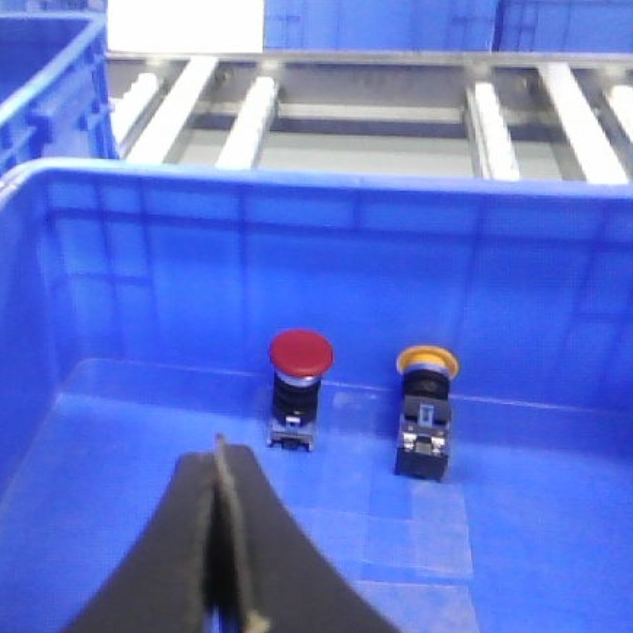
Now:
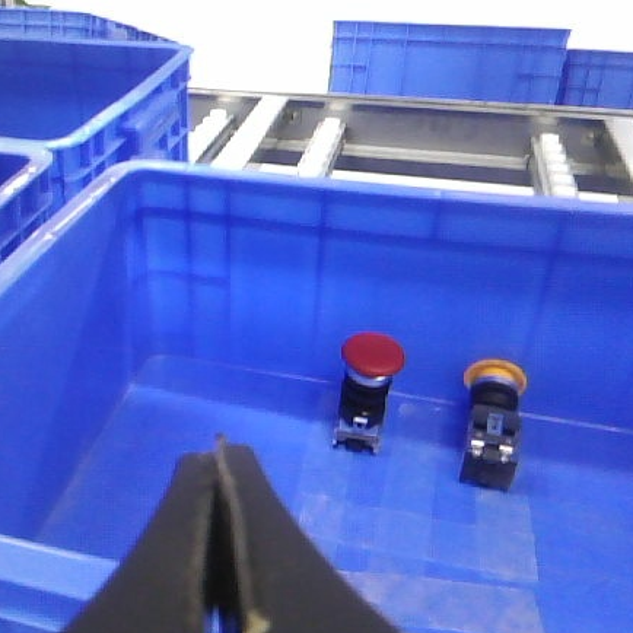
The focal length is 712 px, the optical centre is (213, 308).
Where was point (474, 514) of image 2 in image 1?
[410, 508]
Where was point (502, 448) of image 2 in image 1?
[434, 440]
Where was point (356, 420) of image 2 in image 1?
[289, 420]
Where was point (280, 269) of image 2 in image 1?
[204, 265]
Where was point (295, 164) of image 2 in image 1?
[229, 129]
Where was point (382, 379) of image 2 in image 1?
[312, 379]
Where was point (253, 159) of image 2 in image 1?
[185, 127]
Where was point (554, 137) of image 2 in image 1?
[489, 87]
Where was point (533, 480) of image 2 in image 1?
[466, 467]
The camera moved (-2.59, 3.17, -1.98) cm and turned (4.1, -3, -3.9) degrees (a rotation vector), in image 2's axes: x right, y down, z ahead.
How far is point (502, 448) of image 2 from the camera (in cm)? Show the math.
Match in image 1: (434, 440)
Lens distortion: small
Corrected for the turn = (434, 440) rotated by (-4.1, 3, 3.9) degrees = (468, 513)
Parallax in y = 513 - 448 = 65 px
Pixels from centre = 513 - 308 = 205 px
Depth = (focal length · move down - pixels from centre · move ahead) / parallax = (712 · 3.17 - 205 · (-1.98)) / 65 = (2257.04 - (-405.9)) / 65 = 2662.94 / 65 = 41.0 cm
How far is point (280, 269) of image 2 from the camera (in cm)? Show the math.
Match in image 1: (204, 265)
Lens distortion: small
Corrected for the turn = (204, 265) rotated by (-4.1, 3, 3.9) degrees = (242, 317)
Parallax in y = 317 - 269 = 48 px
Pixels from centre = 317 - 308 = 9 px
Depth = (focal length · move down - pixels from centre · move ahead) / parallax = (712 · 3.17 - 9 · (-1.98)) / 48 = (2257.04 - (-17.82)) / 48 = 2274.86 / 48 = 47.4 cm
